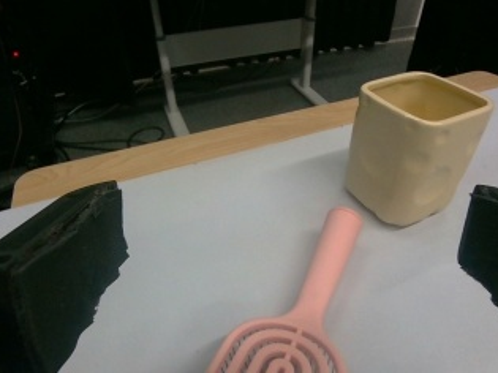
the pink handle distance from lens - 26.7 cm
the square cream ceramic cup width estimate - 10.0 cm
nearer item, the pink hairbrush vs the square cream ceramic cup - The pink hairbrush
